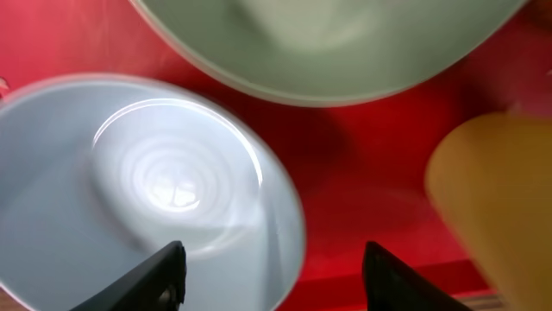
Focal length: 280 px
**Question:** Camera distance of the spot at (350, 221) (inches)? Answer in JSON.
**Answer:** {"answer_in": 6.2}

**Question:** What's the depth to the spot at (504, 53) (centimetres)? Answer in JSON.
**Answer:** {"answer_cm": 12.1}

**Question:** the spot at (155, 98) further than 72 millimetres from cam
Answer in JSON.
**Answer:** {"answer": true}

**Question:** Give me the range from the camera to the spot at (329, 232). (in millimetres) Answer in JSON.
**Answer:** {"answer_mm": 159}

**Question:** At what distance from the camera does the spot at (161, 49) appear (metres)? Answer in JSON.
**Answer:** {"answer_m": 0.117}

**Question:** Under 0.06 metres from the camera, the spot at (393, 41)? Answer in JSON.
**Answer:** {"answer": false}

